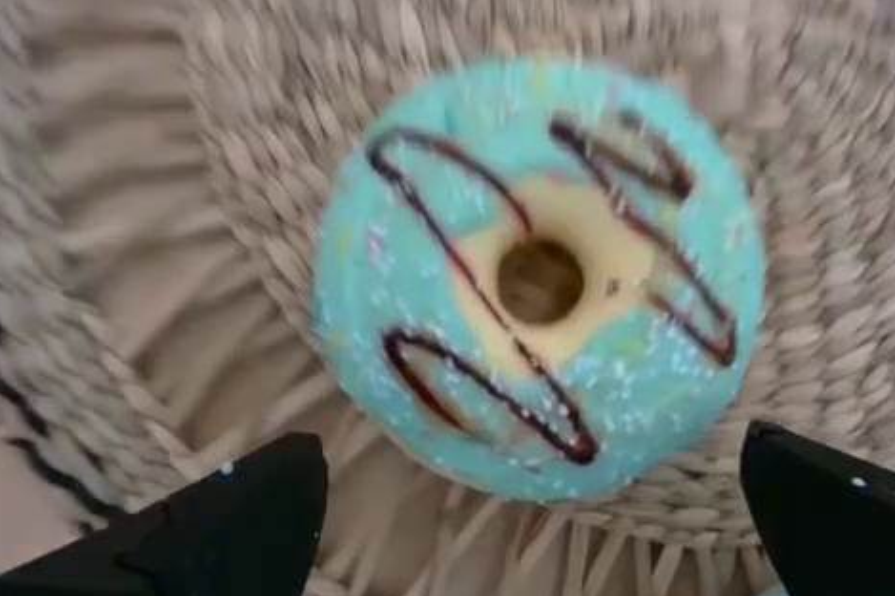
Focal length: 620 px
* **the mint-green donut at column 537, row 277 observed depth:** 10.8 centimetres
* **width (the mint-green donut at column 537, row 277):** 7.8 centimetres
